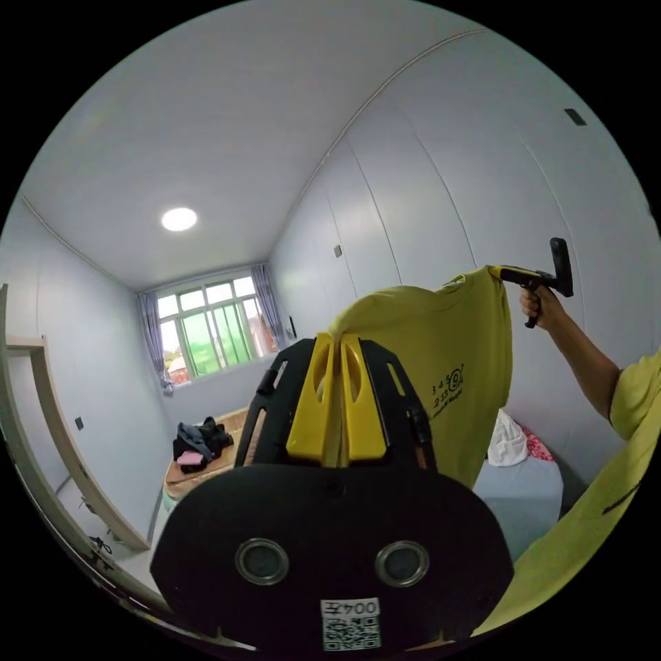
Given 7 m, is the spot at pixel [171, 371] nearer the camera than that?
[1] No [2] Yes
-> 2
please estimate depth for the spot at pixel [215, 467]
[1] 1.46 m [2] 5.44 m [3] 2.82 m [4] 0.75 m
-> 1
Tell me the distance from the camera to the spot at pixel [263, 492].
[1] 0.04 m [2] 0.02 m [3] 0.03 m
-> 1
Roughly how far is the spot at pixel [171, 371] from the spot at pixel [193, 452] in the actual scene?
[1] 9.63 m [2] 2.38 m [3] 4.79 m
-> 2
